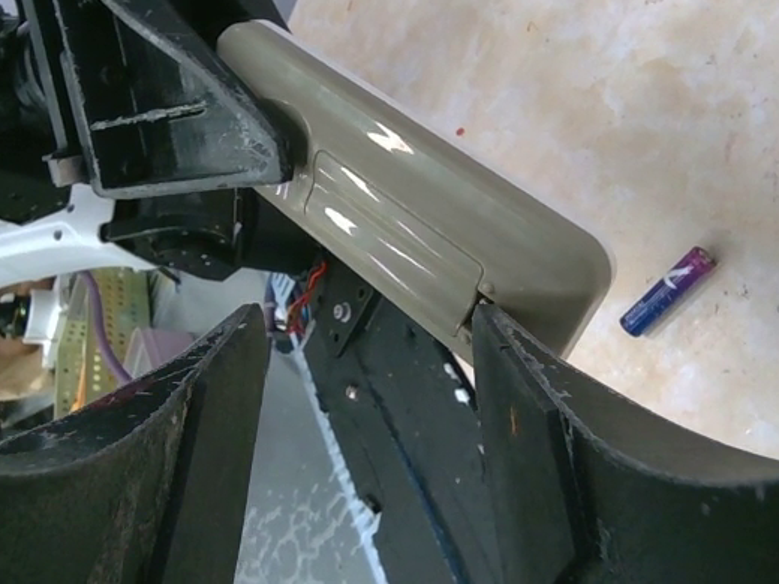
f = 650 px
Report the distance the blue battery at pixel (697, 262) lies ahead of the fingertips along the gripper's heading. No need to be exact.
6 cm

Does reaching the blue battery at pixel (697, 262) mean moving the hand left or right?
Right

